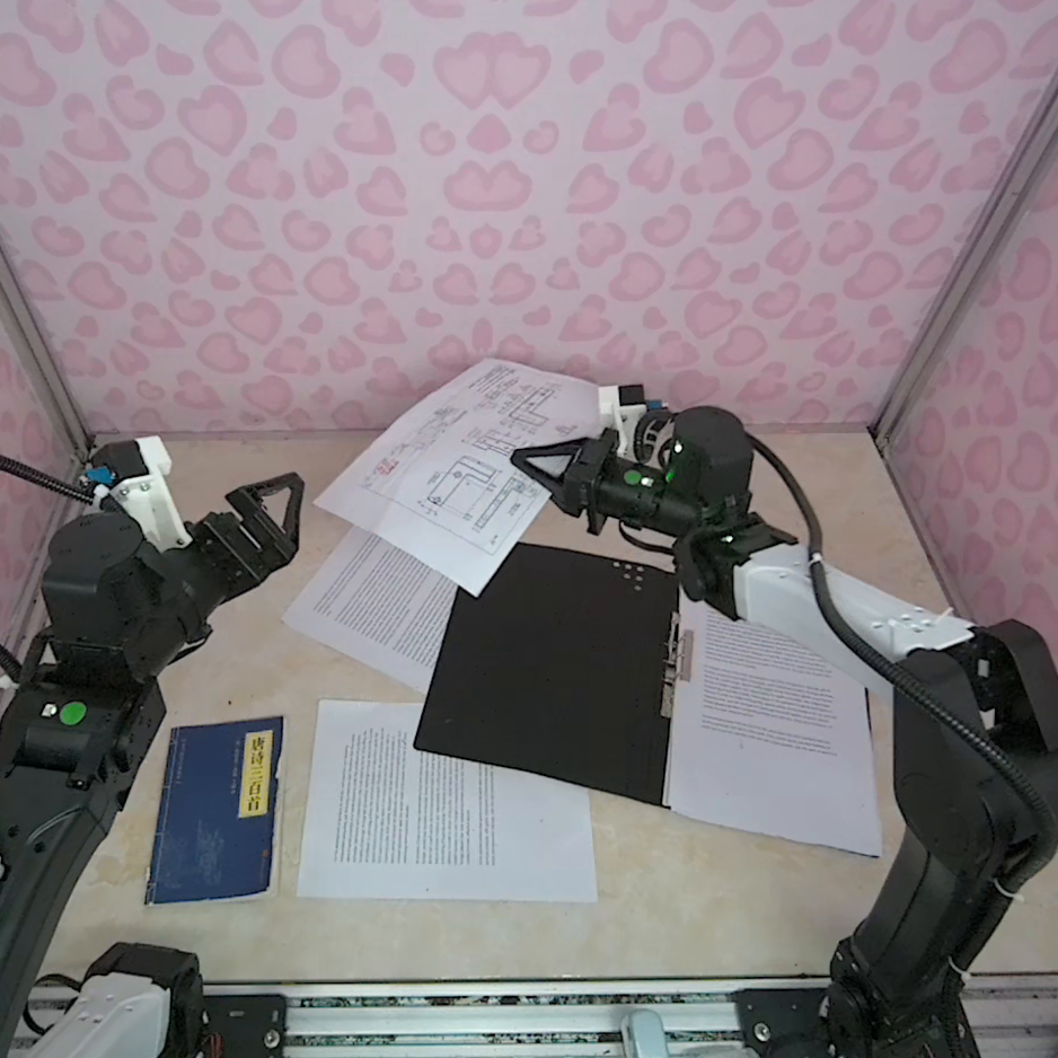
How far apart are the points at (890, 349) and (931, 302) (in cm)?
8.0
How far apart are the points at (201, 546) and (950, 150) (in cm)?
92.1
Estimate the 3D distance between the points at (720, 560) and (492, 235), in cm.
53.5
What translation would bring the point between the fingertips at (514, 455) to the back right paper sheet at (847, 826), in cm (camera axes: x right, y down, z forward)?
34.4, 38.1, 2.2
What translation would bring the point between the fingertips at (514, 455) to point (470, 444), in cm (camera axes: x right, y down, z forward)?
-4.3, -1.2, 2.8
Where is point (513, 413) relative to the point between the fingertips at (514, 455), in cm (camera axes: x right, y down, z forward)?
0.4, -4.8, 5.8
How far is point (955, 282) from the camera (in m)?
1.057
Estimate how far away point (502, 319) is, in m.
1.127
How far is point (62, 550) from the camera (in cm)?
52.2
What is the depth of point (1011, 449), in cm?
101.7
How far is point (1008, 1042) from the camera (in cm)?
74.9
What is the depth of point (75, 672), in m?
0.545
